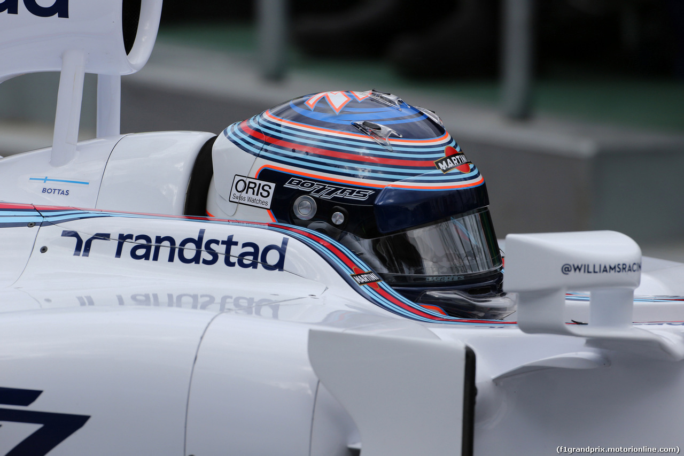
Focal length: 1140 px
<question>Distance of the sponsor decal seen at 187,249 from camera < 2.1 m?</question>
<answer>yes</answer>
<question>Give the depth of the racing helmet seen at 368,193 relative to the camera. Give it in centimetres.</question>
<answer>127.4 cm</answer>
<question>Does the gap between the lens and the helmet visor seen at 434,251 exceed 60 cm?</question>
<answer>yes</answer>
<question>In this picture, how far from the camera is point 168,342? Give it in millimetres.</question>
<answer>1029 mm</answer>
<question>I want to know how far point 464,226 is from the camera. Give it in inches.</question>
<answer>51.7 in</answer>
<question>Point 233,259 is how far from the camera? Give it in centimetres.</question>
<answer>119.5 cm</answer>
